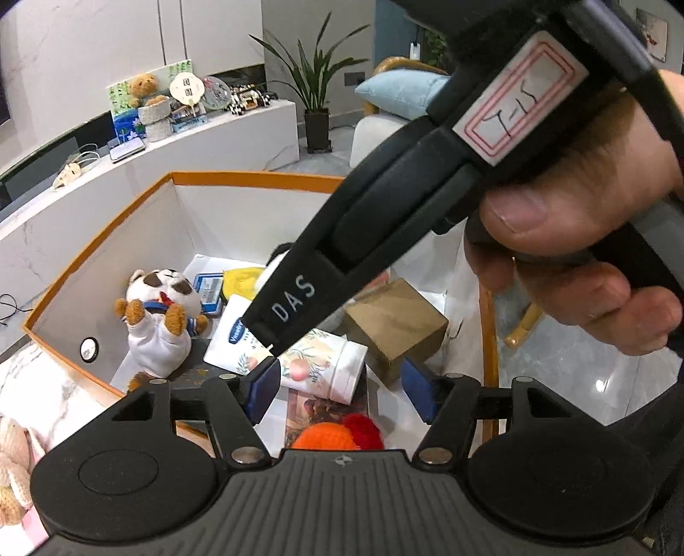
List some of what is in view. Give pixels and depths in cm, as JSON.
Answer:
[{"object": "lotion tube", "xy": [329, 364], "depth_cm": 20.4}, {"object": "orange-rimmed box", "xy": [128, 214], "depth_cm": 24.2}]

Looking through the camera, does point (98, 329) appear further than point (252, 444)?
Yes

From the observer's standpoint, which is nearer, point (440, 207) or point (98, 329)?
point (440, 207)

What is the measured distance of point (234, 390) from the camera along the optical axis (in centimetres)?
10.0

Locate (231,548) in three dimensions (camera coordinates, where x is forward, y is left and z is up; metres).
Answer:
(0.035, 0.018, -0.041)

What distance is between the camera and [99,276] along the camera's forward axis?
0.218 m

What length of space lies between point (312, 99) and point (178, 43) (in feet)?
2.420

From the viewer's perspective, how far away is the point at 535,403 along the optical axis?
8.2 cm

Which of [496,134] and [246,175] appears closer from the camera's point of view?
[496,134]

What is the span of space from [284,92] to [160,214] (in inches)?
58.56

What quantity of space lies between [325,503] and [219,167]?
4.593 ft

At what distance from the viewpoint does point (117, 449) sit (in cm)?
5.1

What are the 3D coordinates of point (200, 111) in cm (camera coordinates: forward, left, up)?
(112.0, 61.5, 75.0)

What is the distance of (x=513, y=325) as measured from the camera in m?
0.767

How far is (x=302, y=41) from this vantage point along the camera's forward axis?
1.289 m

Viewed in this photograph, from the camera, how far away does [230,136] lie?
1.174 meters

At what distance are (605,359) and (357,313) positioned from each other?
904 millimetres

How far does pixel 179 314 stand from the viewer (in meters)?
0.193
